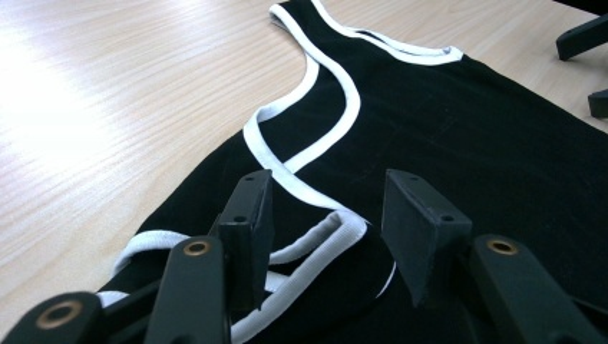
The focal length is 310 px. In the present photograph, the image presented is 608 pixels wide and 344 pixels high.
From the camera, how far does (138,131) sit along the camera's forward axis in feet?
0.697

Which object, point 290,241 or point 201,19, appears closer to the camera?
point 290,241

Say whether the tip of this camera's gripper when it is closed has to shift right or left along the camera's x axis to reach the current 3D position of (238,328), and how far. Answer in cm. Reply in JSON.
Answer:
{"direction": "left", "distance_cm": 3.8}

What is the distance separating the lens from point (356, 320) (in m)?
0.144

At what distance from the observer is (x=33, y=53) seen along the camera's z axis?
0.850ft

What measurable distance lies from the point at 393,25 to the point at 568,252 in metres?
0.250

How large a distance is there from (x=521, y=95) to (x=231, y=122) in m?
0.232

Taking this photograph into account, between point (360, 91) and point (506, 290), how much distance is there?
205 mm

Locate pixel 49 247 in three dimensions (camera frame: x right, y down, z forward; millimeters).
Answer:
(-133, 39, 161)

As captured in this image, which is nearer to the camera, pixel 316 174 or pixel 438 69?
pixel 316 174

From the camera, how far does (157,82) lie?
0.802ft

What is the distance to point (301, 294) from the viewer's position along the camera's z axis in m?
0.150

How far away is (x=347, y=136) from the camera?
0.212m

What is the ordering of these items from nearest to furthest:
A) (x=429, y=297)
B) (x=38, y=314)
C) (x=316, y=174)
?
(x=38, y=314) → (x=429, y=297) → (x=316, y=174)

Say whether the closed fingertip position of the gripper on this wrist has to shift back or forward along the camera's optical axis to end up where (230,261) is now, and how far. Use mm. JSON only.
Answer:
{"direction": "back", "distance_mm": 41}

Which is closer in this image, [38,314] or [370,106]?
[38,314]

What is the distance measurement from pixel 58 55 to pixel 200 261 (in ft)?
0.964

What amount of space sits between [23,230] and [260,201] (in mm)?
161

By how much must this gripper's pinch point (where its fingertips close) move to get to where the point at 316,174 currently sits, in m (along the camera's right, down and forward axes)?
(-0.002, -0.006, 0.077)

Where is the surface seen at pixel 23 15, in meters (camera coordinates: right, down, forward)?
(-0.267, -0.150, 0.295)

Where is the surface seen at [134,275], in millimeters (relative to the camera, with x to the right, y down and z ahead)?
(-76, 46, 138)

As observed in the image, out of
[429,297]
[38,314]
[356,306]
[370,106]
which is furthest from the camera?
[370,106]

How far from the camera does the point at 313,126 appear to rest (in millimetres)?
217

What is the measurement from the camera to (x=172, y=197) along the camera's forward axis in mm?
172

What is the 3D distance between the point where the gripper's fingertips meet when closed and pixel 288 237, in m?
0.062

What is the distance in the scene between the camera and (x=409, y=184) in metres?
0.095

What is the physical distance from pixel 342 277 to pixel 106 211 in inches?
5.33
